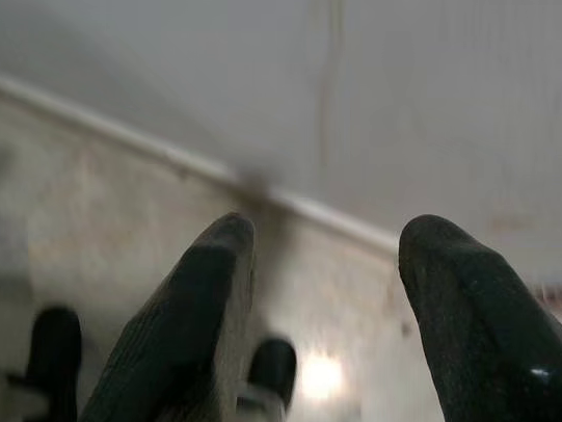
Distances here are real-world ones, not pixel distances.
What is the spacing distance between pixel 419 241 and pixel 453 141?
0.670 ft

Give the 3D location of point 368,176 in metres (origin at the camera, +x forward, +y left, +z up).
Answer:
(0.383, -0.080, 0.032)

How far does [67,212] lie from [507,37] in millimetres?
686

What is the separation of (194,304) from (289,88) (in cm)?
25.0

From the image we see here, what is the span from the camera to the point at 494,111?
0.222 meters

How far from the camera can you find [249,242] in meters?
0.091

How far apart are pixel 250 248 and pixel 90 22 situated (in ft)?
1.013

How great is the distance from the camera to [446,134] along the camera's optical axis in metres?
0.265

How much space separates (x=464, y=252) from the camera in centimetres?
7.3

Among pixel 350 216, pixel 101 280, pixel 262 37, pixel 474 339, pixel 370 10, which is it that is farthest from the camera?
pixel 101 280

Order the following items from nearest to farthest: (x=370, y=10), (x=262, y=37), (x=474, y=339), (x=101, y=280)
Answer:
(x=474, y=339) → (x=370, y=10) → (x=262, y=37) → (x=101, y=280)

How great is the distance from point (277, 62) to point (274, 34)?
0.090ft

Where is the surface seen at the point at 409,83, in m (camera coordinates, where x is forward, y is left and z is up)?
(0.232, -0.072, 0.072)

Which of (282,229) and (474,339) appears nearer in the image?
(474,339)

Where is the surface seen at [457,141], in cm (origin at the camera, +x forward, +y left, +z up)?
(26.7, -11.4, 4.5)

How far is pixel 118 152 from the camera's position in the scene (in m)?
0.700

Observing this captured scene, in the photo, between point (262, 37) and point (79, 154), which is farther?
point (79, 154)

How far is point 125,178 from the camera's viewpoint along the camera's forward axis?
2.272 feet

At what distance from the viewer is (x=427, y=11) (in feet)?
0.594

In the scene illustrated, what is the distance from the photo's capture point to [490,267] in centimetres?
6.8

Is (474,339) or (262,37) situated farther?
(262,37)

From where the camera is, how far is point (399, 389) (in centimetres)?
62.1

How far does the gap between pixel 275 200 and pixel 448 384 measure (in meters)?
0.544
